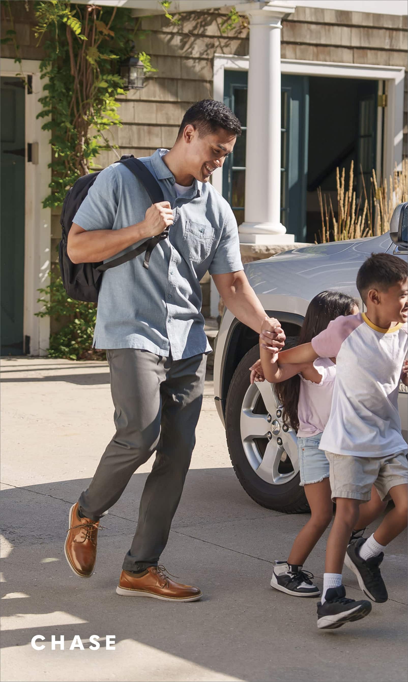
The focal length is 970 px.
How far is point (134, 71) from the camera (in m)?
9.88
